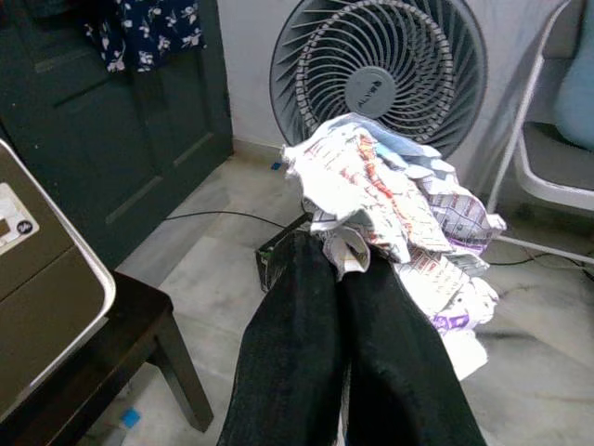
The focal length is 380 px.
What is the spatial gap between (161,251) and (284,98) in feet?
2.668

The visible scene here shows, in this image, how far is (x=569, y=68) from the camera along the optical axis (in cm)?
88.5

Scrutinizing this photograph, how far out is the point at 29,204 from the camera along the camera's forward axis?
33.6 cm

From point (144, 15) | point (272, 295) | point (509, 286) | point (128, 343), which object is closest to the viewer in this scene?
point (272, 295)

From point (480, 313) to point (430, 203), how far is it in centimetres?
3.4

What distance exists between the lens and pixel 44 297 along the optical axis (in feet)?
1.158

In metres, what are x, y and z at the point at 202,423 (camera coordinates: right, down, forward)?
(-0.190, 0.413, 0.769)

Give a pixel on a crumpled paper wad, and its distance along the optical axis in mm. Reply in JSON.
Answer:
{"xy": [389, 200], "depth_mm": 90}

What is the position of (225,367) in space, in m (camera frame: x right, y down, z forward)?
(-0.165, 0.346, 0.889)

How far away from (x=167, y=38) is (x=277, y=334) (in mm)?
1083

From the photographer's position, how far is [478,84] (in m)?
0.432

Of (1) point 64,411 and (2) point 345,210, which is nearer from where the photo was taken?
(2) point 345,210

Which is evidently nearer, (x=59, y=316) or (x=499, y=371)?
(x=59, y=316)

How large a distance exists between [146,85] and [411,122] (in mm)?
839

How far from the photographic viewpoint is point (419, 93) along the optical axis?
1.487ft

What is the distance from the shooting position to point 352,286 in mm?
68

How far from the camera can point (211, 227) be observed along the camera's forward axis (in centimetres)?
122.7

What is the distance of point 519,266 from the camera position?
42.24 inches
